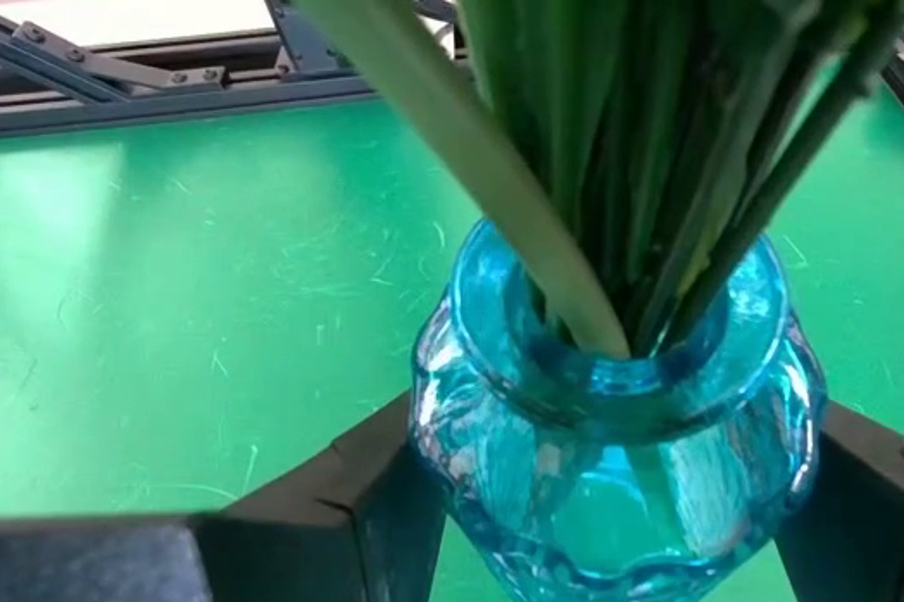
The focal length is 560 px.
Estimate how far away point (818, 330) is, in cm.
25.6
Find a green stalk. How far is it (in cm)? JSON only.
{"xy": [373, 28], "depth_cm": 4.2}
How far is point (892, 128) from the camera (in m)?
0.33
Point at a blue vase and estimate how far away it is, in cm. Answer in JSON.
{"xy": [623, 468], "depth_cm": 6.5}
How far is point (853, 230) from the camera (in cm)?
28.8
